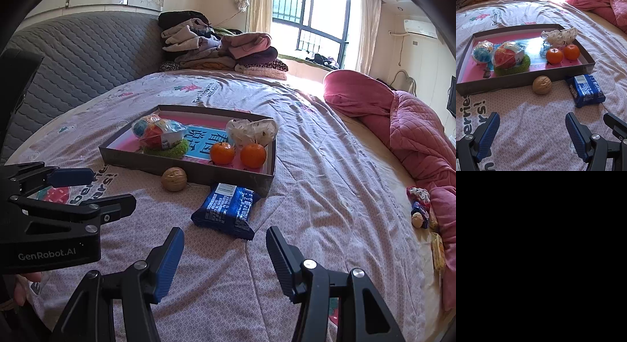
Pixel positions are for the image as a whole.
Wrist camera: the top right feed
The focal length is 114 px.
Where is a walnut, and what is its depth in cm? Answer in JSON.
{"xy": [541, 84], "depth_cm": 19.0}
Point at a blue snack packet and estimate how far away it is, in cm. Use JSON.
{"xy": [587, 90], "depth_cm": 18.3}
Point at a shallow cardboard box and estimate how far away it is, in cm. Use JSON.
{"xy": [516, 83], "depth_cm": 20.8}
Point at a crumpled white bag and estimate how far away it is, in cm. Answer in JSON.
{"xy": [561, 36], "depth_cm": 25.2}
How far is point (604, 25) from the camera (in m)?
0.499
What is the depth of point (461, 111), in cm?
17.5
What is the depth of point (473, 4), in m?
0.826
